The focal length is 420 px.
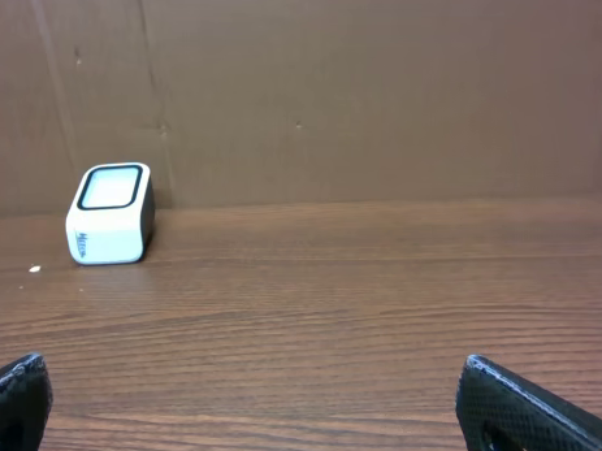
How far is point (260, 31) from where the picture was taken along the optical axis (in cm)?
53.9

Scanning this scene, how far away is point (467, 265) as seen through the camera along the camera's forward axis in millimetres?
481

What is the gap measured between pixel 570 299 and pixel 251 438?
0.327m

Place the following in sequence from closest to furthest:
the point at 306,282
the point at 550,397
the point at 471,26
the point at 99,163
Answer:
the point at 550,397
the point at 306,282
the point at 471,26
the point at 99,163

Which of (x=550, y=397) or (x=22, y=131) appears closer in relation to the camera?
(x=550, y=397)

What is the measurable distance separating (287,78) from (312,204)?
0.185 m

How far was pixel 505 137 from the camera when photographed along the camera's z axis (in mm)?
620

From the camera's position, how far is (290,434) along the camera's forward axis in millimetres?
287

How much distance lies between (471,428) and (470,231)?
492mm

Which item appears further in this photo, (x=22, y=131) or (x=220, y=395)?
(x=22, y=131)

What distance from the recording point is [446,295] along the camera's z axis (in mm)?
431

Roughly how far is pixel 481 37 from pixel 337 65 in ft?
0.595

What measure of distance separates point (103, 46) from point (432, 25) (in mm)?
427

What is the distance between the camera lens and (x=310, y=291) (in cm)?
43.7

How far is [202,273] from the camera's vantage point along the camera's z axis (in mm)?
468

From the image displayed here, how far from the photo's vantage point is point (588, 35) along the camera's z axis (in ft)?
1.855

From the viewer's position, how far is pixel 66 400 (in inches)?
12.01

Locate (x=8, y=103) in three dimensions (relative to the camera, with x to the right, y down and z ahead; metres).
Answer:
(-0.420, -0.176, 0.557)

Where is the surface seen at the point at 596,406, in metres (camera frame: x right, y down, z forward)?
(0.202, 0.125, 0.315)

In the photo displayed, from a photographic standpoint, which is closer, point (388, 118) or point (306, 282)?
point (306, 282)

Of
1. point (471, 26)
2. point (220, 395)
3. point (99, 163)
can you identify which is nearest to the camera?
point (220, 395)

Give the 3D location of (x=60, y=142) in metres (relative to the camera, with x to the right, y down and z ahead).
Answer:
(-0.357, -0.124, 0.588)

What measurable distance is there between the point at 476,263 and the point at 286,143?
291mm
